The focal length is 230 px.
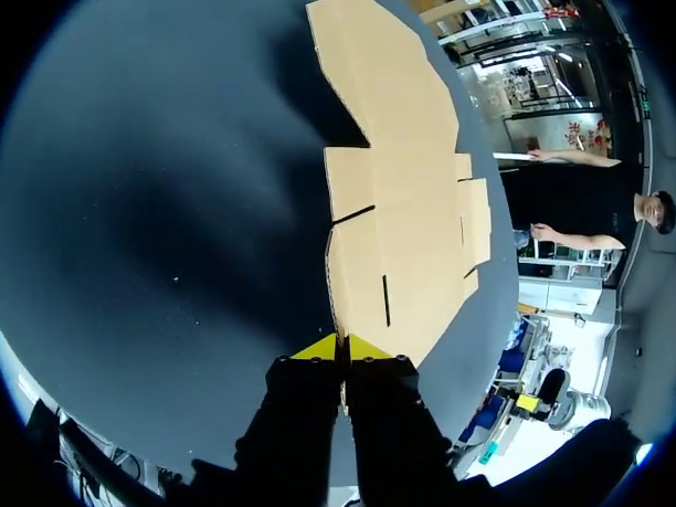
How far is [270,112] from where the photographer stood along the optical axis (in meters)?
0.128

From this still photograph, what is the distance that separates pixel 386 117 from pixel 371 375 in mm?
173

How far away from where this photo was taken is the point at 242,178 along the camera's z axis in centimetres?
12.4

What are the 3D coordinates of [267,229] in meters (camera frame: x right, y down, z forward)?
(-0.042, -0.015, 0.136)

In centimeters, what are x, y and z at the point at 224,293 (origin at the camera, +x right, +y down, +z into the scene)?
(-6.5, 2.3, 12.2)

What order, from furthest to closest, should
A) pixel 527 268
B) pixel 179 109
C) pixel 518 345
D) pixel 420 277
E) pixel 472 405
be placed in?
pixel 518 345
pixel 527 268
pixel 472 405
pixel 420 277
pixel 179 109

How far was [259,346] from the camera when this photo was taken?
135 mm

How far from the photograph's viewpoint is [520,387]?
2525 mm

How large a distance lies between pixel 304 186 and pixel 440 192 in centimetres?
14.3

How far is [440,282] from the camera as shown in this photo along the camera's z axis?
228 mm

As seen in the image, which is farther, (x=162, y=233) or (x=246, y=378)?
(x=246, y=378)

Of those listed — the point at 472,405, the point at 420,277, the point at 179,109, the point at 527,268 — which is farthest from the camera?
the point at 527,268

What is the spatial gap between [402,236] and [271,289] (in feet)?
0.342

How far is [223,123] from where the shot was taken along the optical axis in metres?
0.112

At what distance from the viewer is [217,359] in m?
0.118

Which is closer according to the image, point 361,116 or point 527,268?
point 361,116

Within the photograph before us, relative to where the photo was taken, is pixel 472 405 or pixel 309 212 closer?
pixel 309 212

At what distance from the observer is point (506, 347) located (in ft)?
8.563

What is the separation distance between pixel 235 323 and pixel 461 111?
0.427 m

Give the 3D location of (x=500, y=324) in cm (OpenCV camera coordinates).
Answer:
(44.3, 19.6, 50.3)

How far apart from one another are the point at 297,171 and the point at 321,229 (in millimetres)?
42

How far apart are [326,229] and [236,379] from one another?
0.392 ft

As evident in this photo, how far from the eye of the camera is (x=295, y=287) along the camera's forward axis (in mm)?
149
